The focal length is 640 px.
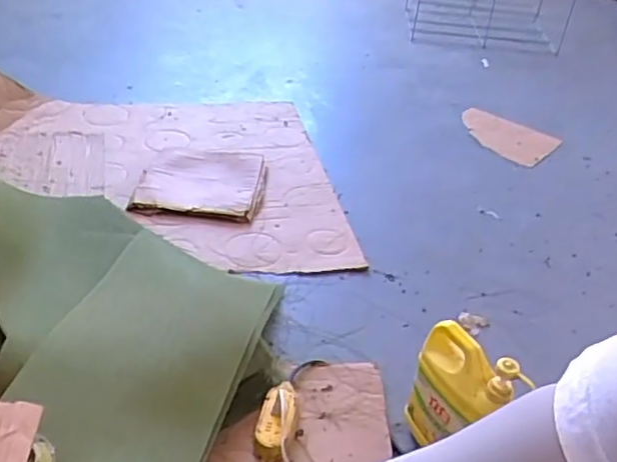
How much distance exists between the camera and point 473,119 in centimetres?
191.3

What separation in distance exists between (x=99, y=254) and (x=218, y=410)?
15.42 inches

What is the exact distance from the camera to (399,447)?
99.1cm

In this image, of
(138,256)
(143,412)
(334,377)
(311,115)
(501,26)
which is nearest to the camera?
(143,412)

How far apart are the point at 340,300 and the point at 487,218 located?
46.4 cm

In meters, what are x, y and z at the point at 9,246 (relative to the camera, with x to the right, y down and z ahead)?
(-0.509, 0.026, 1.087)

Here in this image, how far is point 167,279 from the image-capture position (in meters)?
1.180

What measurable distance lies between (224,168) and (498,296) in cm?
69.9

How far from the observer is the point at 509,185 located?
1654mm

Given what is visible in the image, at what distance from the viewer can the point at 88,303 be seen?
3.458ft

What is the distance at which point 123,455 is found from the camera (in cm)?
85.2

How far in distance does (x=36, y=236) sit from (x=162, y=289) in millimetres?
239

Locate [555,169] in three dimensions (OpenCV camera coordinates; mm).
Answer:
(658, -164, 1729)

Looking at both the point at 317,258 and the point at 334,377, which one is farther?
the point at 317,258

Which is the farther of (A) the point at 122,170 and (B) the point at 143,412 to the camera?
(A) the point at 122,170

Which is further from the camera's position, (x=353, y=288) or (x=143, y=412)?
(x=353, y=288)

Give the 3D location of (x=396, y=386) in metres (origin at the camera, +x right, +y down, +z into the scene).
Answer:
(0.146, 0.260, 1.078)

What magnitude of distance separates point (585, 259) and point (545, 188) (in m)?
0.293

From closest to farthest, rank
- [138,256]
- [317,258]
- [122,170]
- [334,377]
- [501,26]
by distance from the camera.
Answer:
[334,377] < [138,256] < [317,258] < [122,170] < [501,26]

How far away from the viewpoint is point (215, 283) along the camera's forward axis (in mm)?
1211

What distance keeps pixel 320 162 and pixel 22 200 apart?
72.6 cm

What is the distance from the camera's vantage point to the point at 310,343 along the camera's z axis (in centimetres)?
113.7

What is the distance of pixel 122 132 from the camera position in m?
1.648
